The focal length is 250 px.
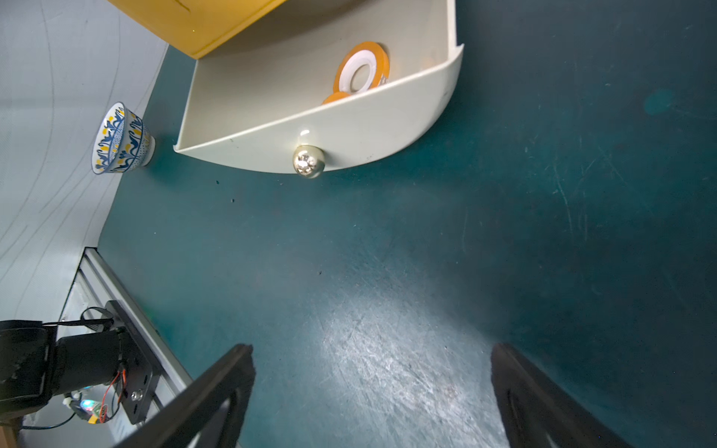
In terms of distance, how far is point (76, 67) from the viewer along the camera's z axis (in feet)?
1.55

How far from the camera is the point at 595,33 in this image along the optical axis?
167 mm

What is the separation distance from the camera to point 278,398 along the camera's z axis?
0.23 m

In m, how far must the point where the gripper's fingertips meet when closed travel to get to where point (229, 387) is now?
0.05

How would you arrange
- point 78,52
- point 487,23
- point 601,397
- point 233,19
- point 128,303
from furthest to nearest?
point 78,52 > point 128,303 > point 487,23 > point 233,19 > point 601,397

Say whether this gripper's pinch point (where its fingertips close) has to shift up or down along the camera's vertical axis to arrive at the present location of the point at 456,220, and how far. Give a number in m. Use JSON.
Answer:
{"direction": "up", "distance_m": 0.051}

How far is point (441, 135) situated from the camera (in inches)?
7.97

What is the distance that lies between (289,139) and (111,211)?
560mm

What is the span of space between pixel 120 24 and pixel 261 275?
59.8cm

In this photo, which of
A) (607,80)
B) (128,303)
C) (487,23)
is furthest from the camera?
(128,303)

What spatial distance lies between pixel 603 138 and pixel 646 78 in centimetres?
3.9

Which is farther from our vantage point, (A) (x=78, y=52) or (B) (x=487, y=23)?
(A) (x=78, y=52)

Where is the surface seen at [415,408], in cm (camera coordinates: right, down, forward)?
(3.7, 11.9, 17.1)

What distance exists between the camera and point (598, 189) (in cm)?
15.0

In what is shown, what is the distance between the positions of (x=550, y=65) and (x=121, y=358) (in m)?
0.55

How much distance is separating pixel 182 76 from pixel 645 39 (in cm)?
61.4

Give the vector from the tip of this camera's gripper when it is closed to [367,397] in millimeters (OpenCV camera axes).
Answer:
(-1, 73, 93)

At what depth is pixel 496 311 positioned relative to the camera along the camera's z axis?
16.1 centimetres

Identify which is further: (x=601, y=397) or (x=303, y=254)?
(x=303, y=254)

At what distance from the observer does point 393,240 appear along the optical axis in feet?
0.67

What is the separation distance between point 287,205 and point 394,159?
123 mm

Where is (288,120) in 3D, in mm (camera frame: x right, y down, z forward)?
(-43, -54, 146)

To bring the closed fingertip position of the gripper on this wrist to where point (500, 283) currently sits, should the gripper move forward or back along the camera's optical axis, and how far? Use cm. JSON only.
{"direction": "forward", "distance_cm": 6.9}

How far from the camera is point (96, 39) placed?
480 mm

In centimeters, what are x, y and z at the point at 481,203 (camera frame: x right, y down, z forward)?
(8.4, -1.1, 17.8)

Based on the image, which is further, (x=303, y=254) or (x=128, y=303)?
(x=128, y=303)

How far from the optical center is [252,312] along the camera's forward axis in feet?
0.85
